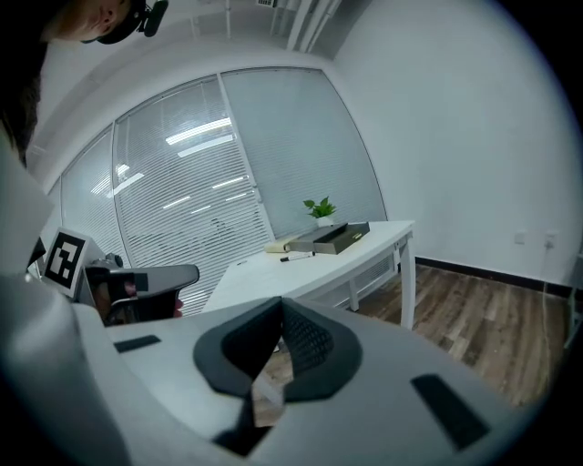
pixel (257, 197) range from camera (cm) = 87.4
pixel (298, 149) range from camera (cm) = 95.6
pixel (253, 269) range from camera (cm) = 57.1
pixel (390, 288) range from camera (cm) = 106.0
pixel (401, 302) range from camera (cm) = 86.0
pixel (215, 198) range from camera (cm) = 81.9
